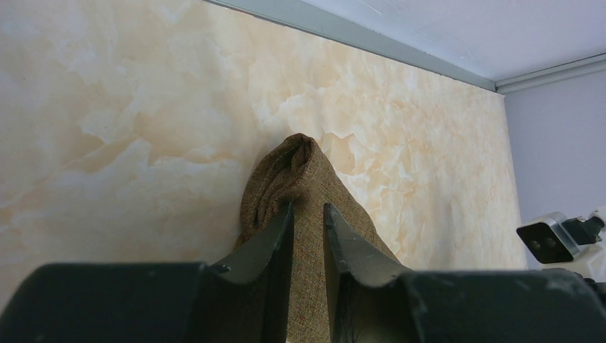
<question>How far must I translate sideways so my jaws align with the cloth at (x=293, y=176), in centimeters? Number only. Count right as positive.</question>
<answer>-0.7</answer>
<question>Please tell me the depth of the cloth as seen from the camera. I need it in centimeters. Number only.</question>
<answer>15.2</answer>
